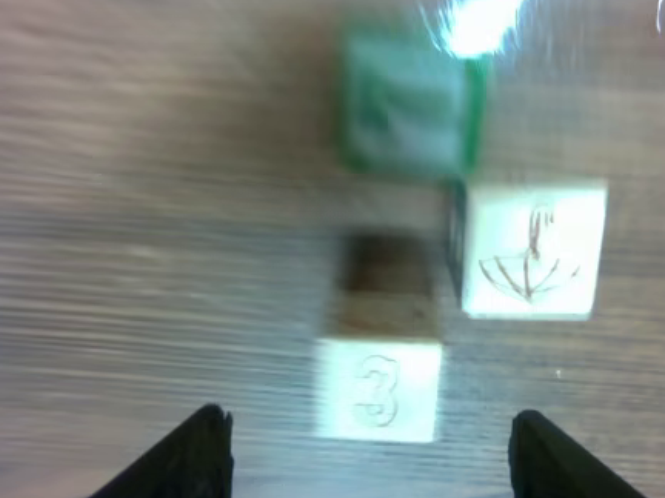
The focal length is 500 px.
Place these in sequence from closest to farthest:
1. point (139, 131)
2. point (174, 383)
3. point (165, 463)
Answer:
point (165, 463)
point (139, 131)
point (174, 383)

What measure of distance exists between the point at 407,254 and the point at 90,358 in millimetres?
117

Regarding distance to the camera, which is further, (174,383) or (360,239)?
(174,383)

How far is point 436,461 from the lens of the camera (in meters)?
0.177

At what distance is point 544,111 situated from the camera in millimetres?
140

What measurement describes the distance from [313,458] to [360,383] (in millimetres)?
69

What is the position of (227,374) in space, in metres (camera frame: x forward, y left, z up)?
(0.178, 0.036, -0.044)

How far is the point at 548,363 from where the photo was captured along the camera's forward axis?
161 millimetres

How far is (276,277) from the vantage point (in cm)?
16.5

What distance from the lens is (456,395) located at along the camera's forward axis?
0.168 meters

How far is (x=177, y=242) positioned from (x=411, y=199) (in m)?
0.076

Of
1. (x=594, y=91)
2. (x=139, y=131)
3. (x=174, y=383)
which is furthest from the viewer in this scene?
(x=174, y=383)

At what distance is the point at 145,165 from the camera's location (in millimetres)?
161

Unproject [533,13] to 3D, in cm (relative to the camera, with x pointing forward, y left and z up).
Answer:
(13.3, -5.6, 6.6)

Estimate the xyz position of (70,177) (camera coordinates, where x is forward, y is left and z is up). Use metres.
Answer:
(0.165, 0.082, 0.022)

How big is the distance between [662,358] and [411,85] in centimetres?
12.4

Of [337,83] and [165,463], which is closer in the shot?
[165,463]

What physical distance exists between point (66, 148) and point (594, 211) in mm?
155

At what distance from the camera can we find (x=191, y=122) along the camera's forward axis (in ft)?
0.509

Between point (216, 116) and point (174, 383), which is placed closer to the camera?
point (216, 116)

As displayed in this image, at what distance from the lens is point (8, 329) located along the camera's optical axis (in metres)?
0.184

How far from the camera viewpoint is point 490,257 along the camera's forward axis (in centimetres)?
12.4

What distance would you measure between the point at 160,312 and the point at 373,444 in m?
0.087
